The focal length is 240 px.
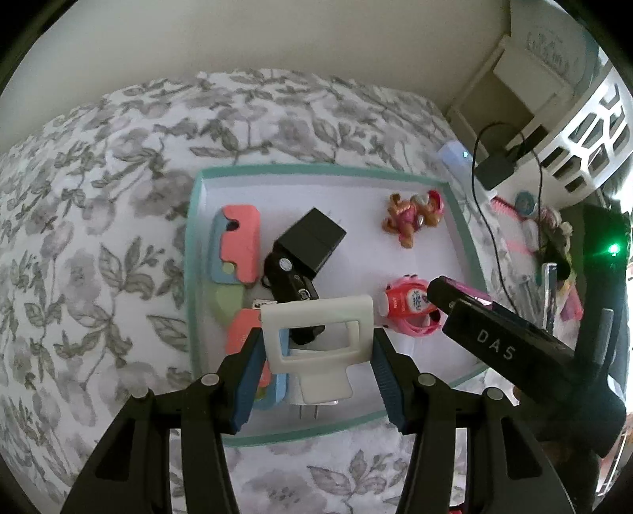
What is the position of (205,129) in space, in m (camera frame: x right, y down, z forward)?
(-0.134, -0.174, 0.237)

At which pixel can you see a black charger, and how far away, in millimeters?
(313, 239), 195 millimeters

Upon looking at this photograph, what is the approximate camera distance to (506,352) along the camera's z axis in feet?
0.26

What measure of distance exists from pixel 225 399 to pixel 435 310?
207 mm

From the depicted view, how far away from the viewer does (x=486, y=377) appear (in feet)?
0.74

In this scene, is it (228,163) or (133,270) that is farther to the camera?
(228,163)

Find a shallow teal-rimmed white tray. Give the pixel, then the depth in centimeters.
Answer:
[317, 171], 22.9 centimeters

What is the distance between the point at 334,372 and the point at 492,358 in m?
0.08

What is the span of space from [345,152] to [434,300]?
0.21m

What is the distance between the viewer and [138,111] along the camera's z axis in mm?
235

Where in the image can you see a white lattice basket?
(586, 131)

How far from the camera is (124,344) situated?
0.16 meters

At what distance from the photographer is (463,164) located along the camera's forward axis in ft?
0.99

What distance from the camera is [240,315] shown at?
6.10 inches

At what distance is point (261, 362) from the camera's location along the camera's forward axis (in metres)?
0.11

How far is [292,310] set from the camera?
0.11 metres

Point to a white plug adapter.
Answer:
(296,389)

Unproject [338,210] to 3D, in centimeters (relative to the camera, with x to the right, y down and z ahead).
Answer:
(2.4, -6.3, 24.4)

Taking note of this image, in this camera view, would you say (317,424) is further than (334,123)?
No

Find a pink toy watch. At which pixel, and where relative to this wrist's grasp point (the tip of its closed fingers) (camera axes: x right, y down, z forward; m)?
[410,303], offset (0.078, -0.009, 0.058)

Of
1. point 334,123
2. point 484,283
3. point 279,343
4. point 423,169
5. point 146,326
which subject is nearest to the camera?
point 279,343
